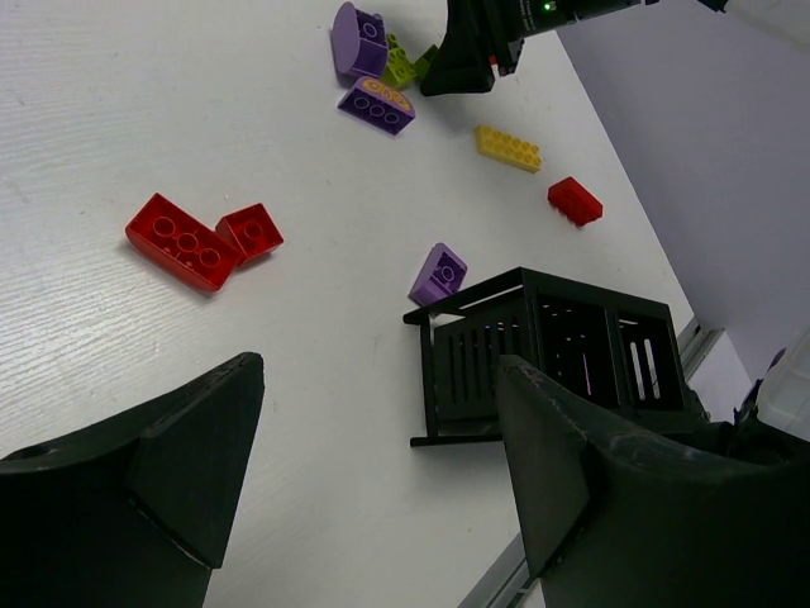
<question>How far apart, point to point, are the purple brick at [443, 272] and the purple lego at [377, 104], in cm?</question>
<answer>15.9 cm.</answer>
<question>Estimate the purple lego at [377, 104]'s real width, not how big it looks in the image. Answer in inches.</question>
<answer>1.4 in.</answer>
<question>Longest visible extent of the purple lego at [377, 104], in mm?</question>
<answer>62 mm.</answer>
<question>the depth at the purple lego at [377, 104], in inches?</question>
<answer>17.1 in.</answer>
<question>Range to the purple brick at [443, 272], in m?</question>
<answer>0.442 m.</answer>
